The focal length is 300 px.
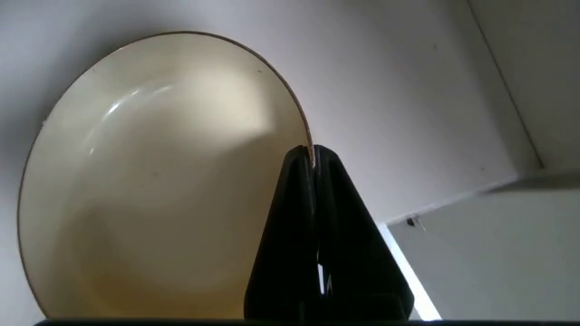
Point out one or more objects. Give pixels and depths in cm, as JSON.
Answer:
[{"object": "small bowl", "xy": [153, 172], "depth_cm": 15.6}]

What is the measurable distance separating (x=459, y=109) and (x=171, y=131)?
0.527ft

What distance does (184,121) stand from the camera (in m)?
0.156

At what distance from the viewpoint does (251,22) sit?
0.615 ft

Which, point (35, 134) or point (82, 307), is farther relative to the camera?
point (35, 134)

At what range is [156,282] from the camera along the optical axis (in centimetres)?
14.5

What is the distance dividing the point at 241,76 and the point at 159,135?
5.5cm

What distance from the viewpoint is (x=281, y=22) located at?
18.6 cm

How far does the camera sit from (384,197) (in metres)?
0.163

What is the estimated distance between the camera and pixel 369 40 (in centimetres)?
18.0

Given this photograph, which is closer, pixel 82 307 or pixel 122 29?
pixel 82 307

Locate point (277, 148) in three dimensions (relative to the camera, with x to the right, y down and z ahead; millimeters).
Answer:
(-5, -7, 143)

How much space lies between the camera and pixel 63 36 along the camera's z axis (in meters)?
0.190

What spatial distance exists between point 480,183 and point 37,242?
0.226 meters

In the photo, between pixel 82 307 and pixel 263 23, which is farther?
pixel 263 23

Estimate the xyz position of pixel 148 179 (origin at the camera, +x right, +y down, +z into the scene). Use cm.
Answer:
(-7.4, 0.9, 15.5)

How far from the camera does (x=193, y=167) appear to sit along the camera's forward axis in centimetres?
15.6
